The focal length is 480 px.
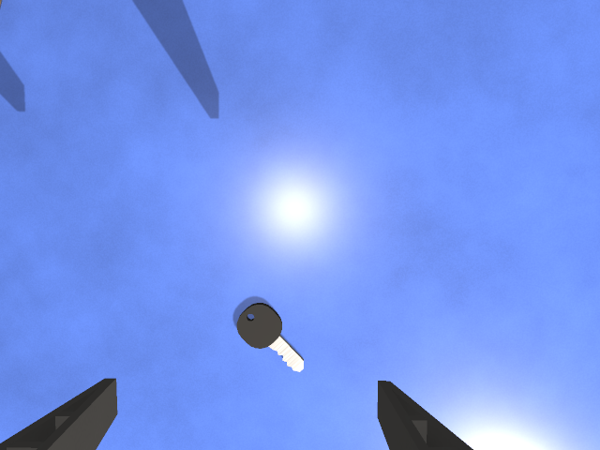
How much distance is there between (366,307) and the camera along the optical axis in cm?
25.0

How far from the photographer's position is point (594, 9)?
234 millimetres

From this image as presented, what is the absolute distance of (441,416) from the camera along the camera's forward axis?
25.7cm

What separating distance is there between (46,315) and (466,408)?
23.1cm

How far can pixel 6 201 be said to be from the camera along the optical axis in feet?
0.801

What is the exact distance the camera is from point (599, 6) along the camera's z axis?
0.767 feet

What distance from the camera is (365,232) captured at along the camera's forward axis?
0.246m

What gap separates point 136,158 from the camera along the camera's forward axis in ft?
0.793

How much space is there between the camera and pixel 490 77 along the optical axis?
0.779 feet

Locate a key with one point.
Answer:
[267,333]

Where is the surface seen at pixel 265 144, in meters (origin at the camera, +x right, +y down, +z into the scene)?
(-0.018, -0.041, 0.241)

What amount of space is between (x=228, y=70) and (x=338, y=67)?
0.055 m

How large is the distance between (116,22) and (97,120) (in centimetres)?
5.0

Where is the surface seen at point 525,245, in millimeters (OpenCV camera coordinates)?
(112, 10, 246)

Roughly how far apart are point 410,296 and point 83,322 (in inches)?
6.89
